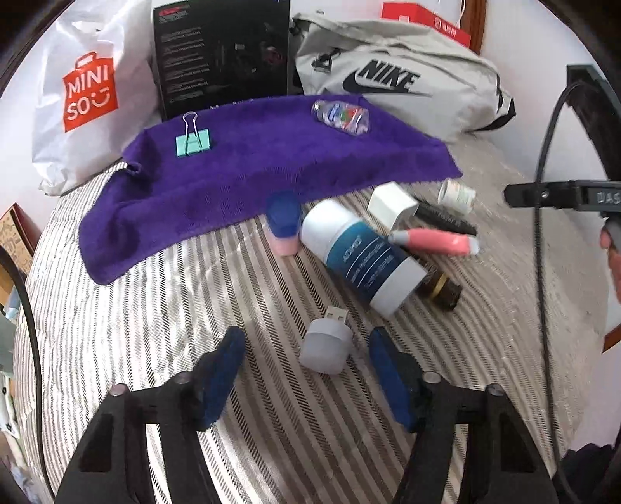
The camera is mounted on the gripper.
What depth does the camera see the dark brown bottle at column 443, row 289 at, in centimetres? Just the number.
Answer: 13.4
what is distance of the pink pen at column 434, row 240 to the camera
In centimetres, please. Just the number.
Answer: 14.9
Please report the distance between the lens and the blue-capped pink bottle at column 283, row 224. In centimetres, please. Just the number.
Answer: 13.3
What's the camera's distance to the white charger at column 392, row 203, in centimetres? Just the number.
Answer: 16.2
Estimate the camera's range to the blue-white tube at column 360, row 256. In centimetres, please. Just the number.
Answer: 12.2
Estimate depth: the purple towel at column 248, row 174. In centimetres, please. Just the number.
Answer: 15.3
Looking at this photo, what's the depth of the teal binder clip at column 193, row 141, in centimetres? Just the number.
Answer: 22.7
